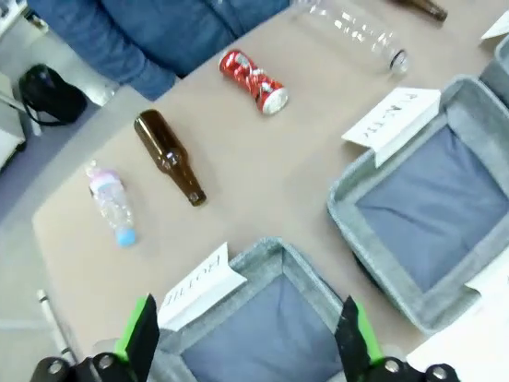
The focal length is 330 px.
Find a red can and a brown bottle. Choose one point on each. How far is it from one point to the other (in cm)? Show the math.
Red can: at (269, 92), depth ≈ 48.9 cm
Brown bottle: at (156, 134), depth ≈ 49.6 cm
Gap across the image ≈ 18.8 cm
Depth gap = 49.6 − 48.9 = 0.7 cm
Straight-line distance = √(gap across the image² + depth gap²) = √(18.8² + 0.7²) = 18.8 cm
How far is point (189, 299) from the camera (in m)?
0.415
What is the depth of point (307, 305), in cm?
42.6
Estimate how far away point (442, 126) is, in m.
0.423
